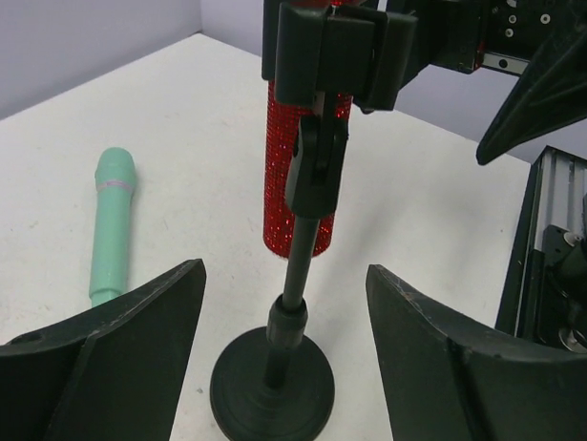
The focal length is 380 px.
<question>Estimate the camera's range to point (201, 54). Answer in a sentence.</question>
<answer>It's about 73.7 centimeters away.</answer>
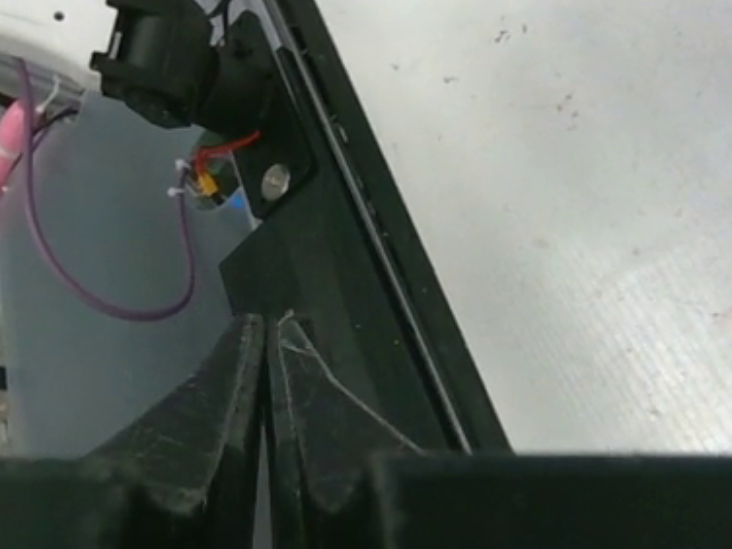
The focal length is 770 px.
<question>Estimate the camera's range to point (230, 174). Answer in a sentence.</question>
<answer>It's about 63.7 centimeters away.</answer>
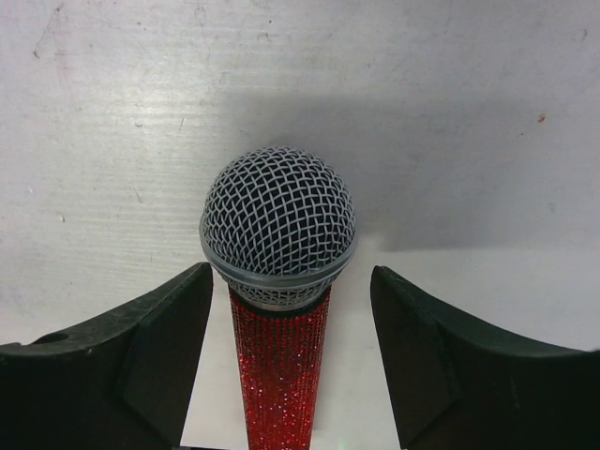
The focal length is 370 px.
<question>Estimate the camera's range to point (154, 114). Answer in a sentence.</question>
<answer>It's about 12.9 centimeters away.</answer>
